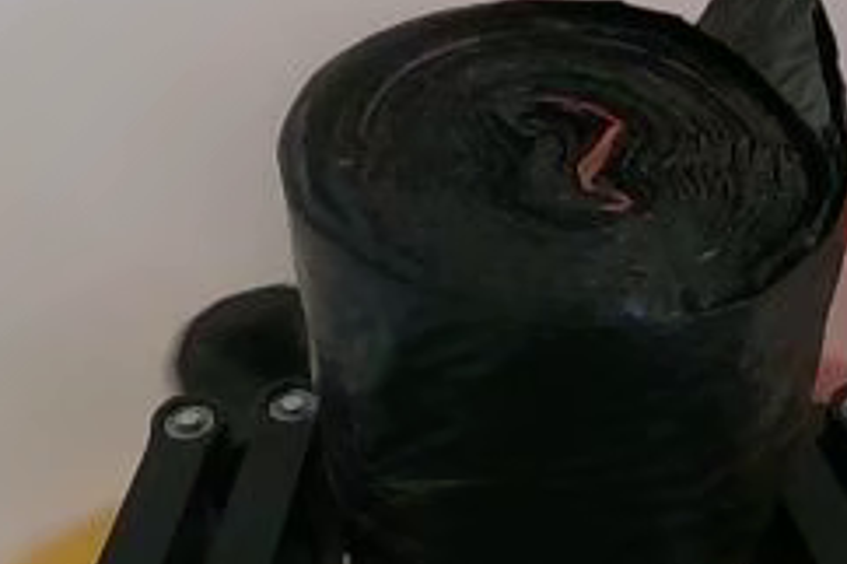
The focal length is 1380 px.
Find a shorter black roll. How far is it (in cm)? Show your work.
Pixel: (568, 208)
Opposite edges: (306, 310), (842, 230)
Size in pixels = √((842 − 306)² + (310 − 230)²) = 542 px
Physical size ≈ 4.8 cm
Depth = focal length × physical size / size in pixels = 1380 × 4.8 / 542 = 12.2 cm
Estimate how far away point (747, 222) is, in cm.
11.6
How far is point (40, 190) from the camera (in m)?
0.333
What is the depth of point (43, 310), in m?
0.343
